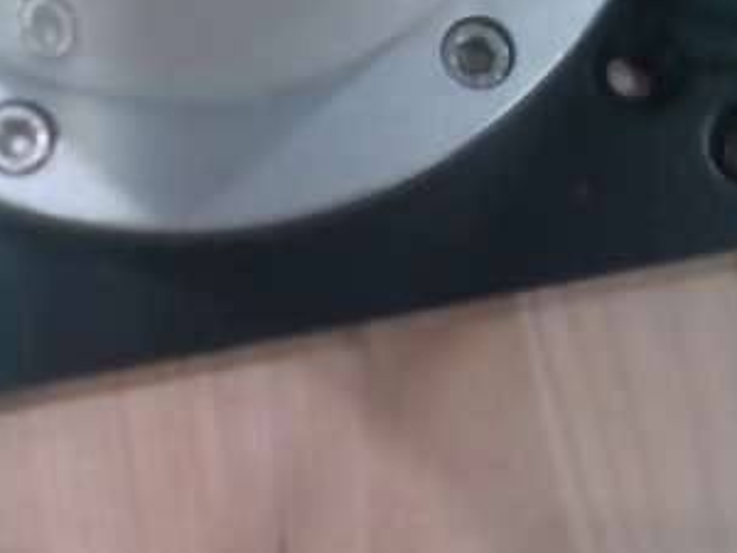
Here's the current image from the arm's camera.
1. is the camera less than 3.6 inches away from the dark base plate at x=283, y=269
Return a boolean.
False
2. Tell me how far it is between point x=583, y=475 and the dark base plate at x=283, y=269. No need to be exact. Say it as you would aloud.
Two inches
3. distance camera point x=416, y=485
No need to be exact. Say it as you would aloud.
Seven inches
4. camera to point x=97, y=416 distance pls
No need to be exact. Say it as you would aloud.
Seven inches
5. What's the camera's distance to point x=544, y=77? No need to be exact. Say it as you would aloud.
Seven inches
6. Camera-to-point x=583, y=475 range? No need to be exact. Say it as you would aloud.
Seven inches
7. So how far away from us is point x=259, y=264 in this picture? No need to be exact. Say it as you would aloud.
Seven inches
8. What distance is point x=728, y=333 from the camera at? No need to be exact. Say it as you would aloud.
Seven inches
